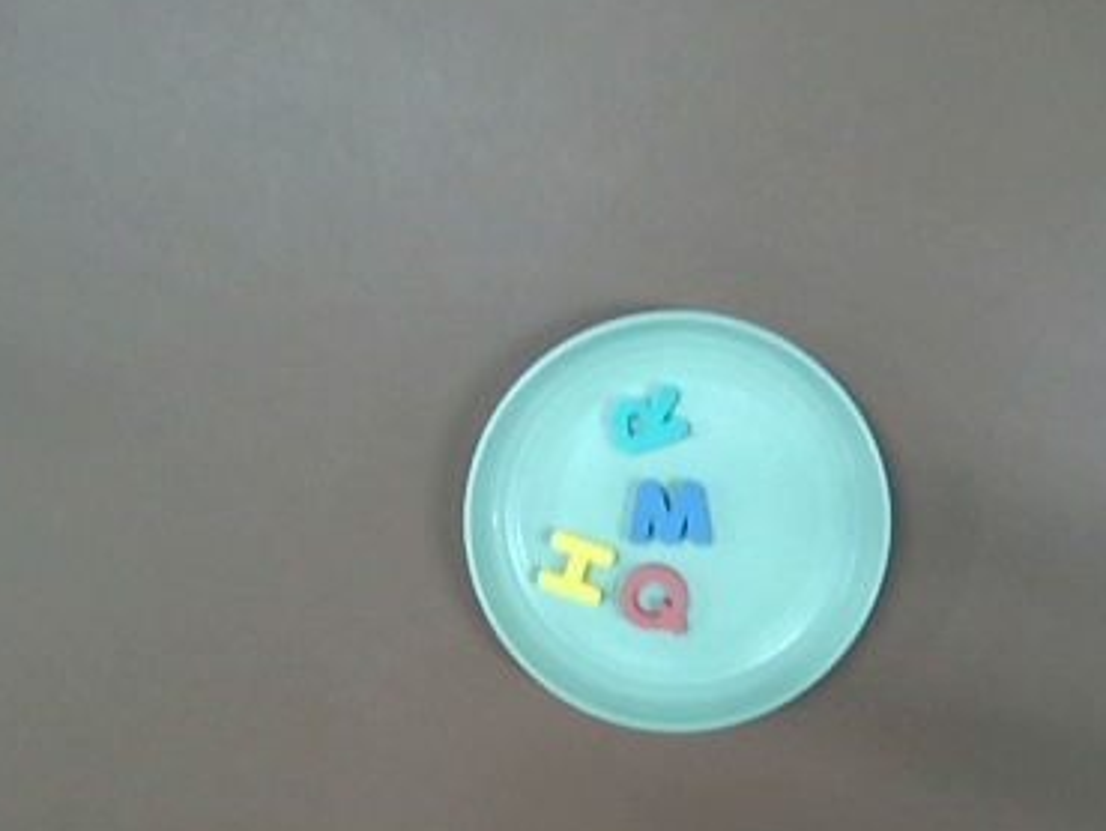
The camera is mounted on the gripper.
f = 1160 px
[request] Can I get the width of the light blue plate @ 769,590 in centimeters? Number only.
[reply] 20.0
